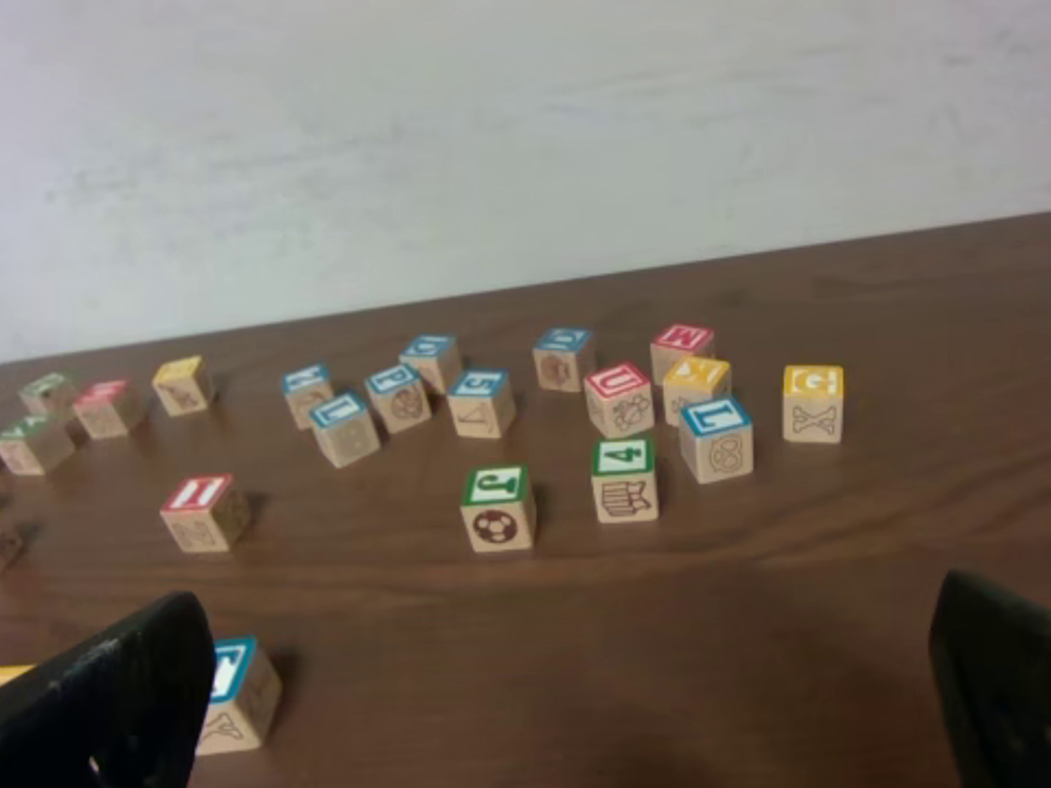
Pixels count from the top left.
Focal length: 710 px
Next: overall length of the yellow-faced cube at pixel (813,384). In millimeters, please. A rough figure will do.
41 millimetres
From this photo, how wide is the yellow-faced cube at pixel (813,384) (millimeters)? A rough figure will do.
29 millimetres
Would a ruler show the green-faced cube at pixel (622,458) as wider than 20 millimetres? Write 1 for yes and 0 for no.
1
